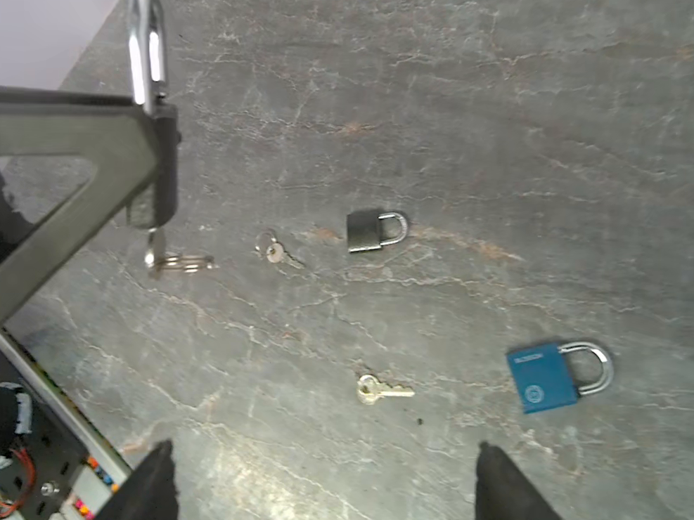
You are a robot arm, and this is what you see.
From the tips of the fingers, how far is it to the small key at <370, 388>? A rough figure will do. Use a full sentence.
The Euclidean distance from the gripper fingertips to the small key at <370, 388> is 0.28 m.
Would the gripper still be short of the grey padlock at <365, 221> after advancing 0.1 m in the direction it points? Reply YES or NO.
YES.
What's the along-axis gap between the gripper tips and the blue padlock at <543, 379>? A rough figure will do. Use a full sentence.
Moving straight along its axis, the tool tip reaches the level of the blue padlock at <543, 379> after 0.17 m.
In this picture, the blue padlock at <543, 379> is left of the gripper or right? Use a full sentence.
The blue padlock at <543, 379> is positioned to the gripper's right.
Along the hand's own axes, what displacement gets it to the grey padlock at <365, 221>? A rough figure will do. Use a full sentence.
Using the gripper's own axes, the move from the fingertips to the grey padlock at <365, 221> is 0.04 m right, 0.11 m down and 0.29 m forward.
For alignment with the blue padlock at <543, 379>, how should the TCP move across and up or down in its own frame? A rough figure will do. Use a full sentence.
To line the gripper up with the blue padlock at <543, 379> in its own frame, it should move 0.15 m right and 0.15 m down.
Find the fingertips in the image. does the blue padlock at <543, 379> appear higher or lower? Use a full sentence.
In the image, the blue padlock at <543, 379> appears higher than the fingertips.
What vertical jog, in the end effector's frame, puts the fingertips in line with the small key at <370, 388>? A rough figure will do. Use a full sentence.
In the end effector's frame, the vertical correction needed to align with the small key at <370, 388> is 0.19 m down.
